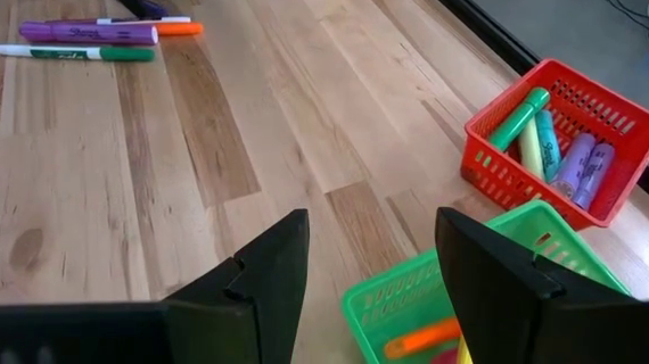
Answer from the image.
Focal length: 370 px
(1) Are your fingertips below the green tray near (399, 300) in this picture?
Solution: nope
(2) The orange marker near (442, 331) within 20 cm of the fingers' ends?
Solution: yep
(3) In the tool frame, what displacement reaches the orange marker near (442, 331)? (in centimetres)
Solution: 4.9 cm right, 11.6 cm down, 7.2 cm forward
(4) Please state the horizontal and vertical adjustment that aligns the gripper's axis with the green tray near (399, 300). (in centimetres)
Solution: 2.5 cm right, 10.2 cm down
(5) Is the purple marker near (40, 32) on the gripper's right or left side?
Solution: left
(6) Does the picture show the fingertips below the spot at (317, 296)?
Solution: nope
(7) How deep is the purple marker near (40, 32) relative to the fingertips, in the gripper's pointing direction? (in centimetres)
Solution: roughly 27.5 cm
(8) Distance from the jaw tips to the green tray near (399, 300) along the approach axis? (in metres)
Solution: roughly 0.082 m
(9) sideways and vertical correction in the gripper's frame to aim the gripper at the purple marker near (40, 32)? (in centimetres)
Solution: 29.9 cm left, 4.6 cm up
